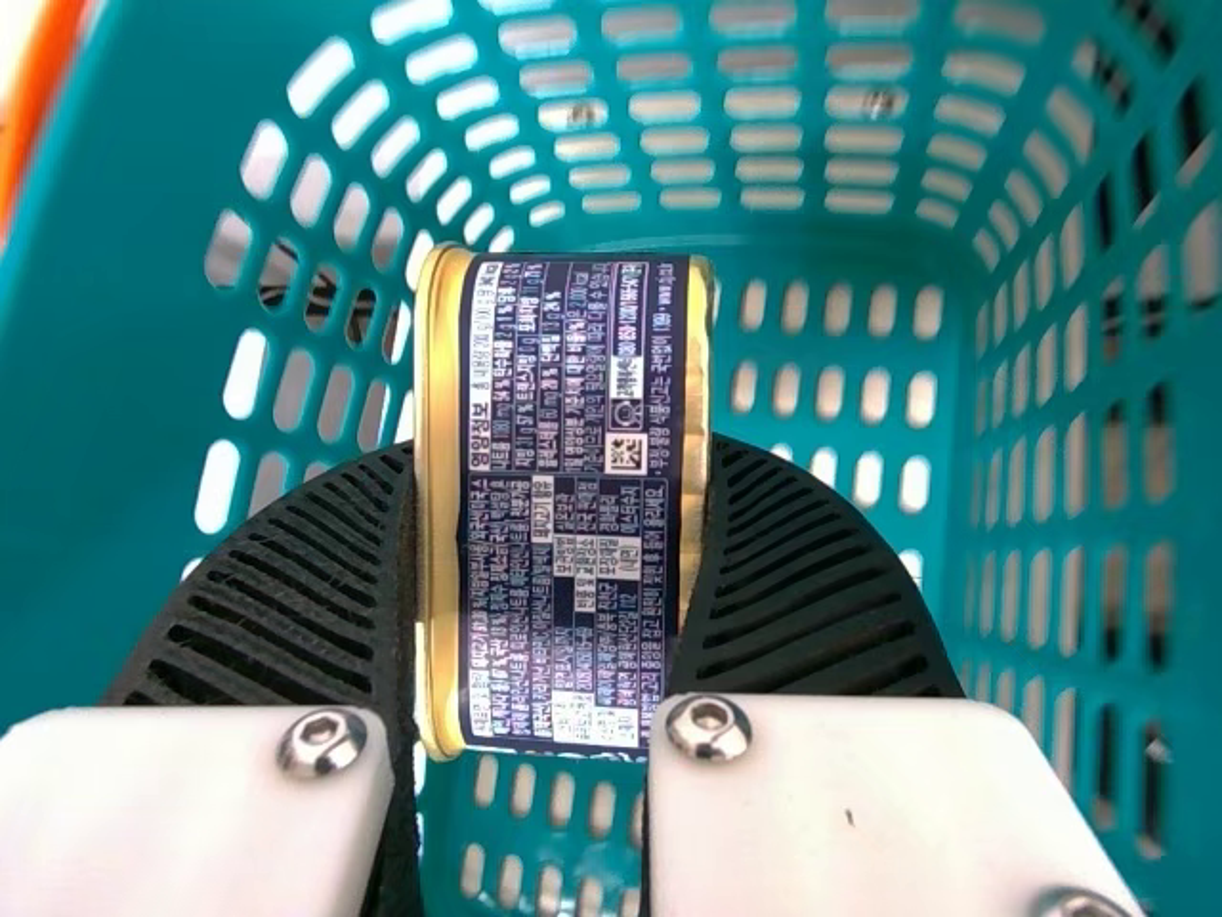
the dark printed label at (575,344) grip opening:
3.4 cm
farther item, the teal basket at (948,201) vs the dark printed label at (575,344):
the teal basket
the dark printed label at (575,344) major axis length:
8.0 cm
